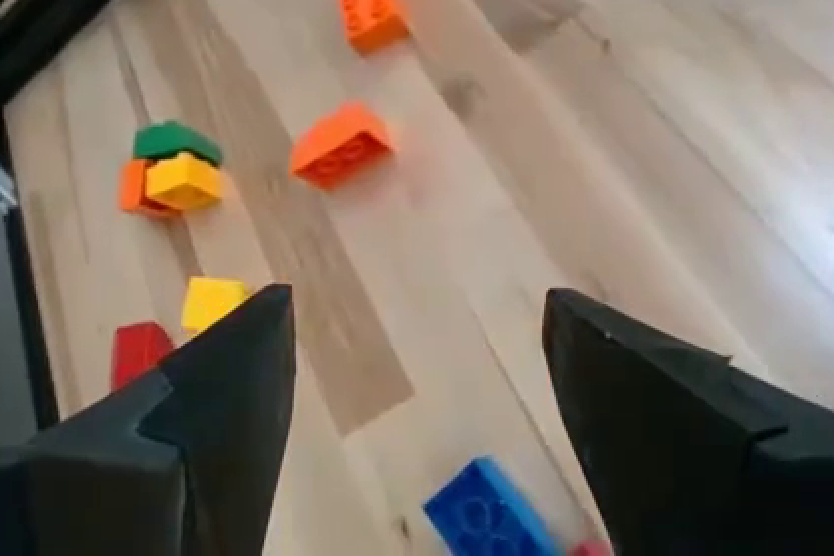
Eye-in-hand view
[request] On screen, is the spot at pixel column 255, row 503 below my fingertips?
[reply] Yes.
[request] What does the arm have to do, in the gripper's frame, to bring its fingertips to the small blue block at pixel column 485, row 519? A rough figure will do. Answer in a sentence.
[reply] In the end effector's own frame, reaching the small blue block at pixel column 485, row 519 takes a move of 0.04 meters right, 0.15 meters down and 0.10 meters forward.
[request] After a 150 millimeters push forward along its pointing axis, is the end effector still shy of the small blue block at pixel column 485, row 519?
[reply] no
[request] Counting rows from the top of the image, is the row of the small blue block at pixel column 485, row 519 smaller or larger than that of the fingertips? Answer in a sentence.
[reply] The row number is larger for the small blue block at pixel column 485, row 519.
